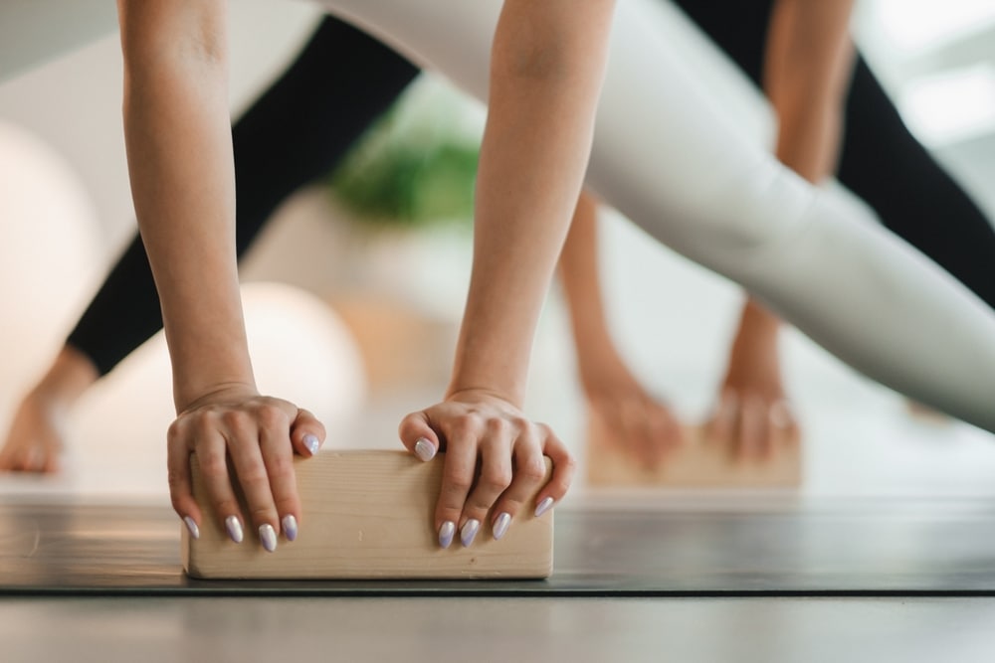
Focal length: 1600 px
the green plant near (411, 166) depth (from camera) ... 326.7 centimeters
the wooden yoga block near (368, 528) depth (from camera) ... 99.1 centimeters
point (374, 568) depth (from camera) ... 99.4 centimeters
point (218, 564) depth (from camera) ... 98.7 centimeters
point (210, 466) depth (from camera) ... 96.6 centimeters
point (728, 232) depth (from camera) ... 120.8 centimeters
